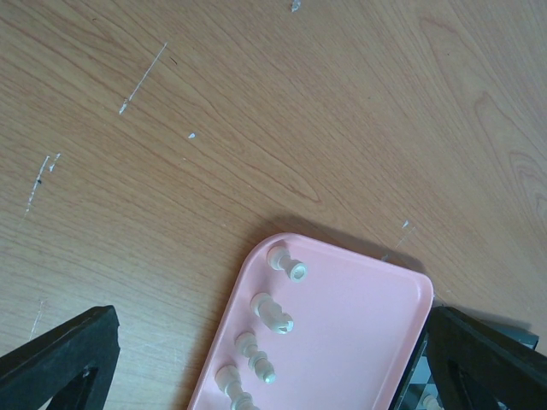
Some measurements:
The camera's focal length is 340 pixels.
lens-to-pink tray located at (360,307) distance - 302 mm
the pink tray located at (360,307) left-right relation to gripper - right
